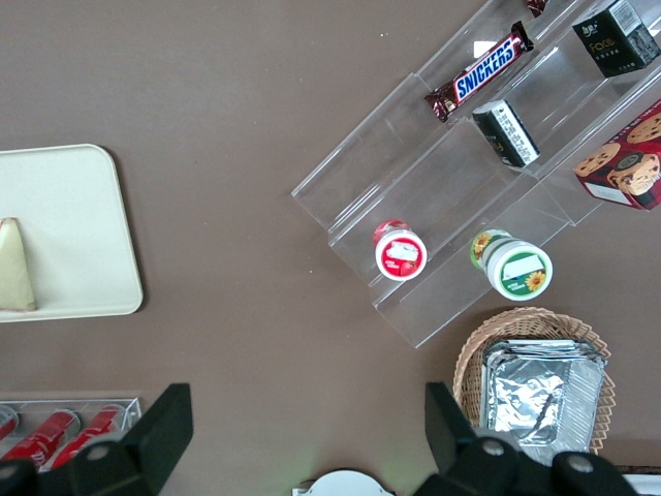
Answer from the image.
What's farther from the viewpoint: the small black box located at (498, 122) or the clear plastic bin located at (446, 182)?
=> clear plastic bin
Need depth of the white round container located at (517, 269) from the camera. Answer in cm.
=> 37.1
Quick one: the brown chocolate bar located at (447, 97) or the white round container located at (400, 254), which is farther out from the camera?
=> brown chocolate bar
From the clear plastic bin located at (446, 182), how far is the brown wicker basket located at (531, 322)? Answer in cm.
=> 24.2
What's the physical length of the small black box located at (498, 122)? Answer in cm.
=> 7.4
